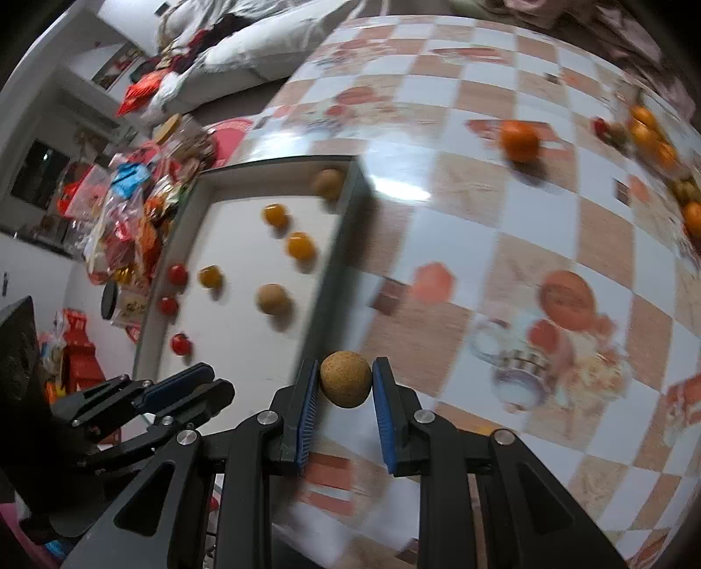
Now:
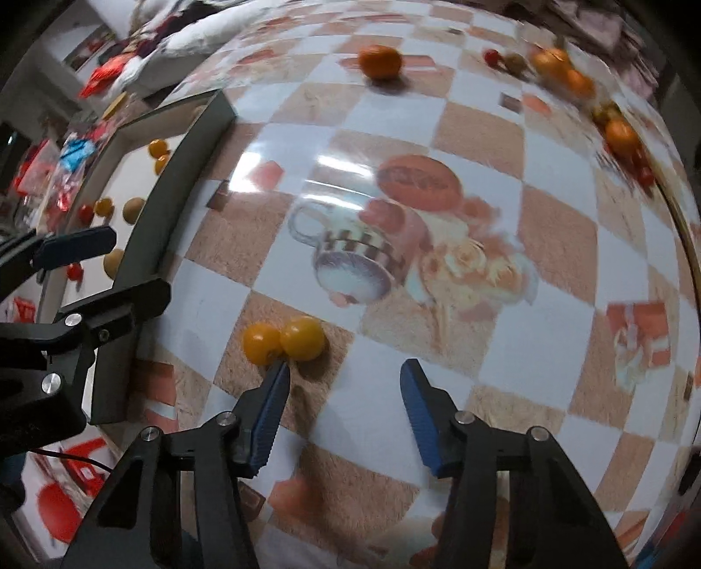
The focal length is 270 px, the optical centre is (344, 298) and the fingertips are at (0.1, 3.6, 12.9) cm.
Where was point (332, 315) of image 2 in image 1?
[505, 419]
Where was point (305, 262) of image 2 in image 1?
[482, 377]
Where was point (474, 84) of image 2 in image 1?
[593, 168]
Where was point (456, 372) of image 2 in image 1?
[575, 450]
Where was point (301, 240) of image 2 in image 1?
[482, 357]
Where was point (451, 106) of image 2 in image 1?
[584, 204]
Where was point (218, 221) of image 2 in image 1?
[390, 328]
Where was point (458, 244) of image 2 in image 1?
[591, 359]
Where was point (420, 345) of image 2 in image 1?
[558, 435]
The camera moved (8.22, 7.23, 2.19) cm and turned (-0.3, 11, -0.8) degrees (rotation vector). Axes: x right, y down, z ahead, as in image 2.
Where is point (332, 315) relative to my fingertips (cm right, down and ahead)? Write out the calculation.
In image 1: (505, 419)
Lens distortion: too large to triangulate
Depth ≈ 13.7 cm
Right of the camera = (x − centre x) × depth ÷ focal length = (332 − 344) × 13.7 ÷ 270 = -0.6 cm
Down from the camera = (y − centre y) × depth ÷ focal length = (315 − 298) × 13.7 ÷ 270 = 0.9 cm
Offset = (right, down, depth) − fingertips = (-0.6, 0.9, 13.7) − (0.1, 3.6, 12.9) = (-0.7, -2.7, 0.8) cm
Would closing now pinch that exact spot? no
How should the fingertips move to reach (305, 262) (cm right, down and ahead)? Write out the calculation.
In image 1: (482, 377)
Lens distortion: too large to triangulate
Depth ≈ 14.6 cm
Right of the camera = (x − centre x) × depth ÷ focal length = (305 − 344) × 14.6 ÷ 270 = -2.1 cm
Down from the camera = (y − centre y) × depth ÷ focal length = (262 − 298) × 14.6 ÷ 270 = -1.9 cm
Offset = (right, down, depth) − fingertips = (-2.1, -1.9, 14.6) − (0.1, 3.6, 12.9) = (-2.2, -5.5, 1.7) cm
Would closing now pinch that exact spot? no
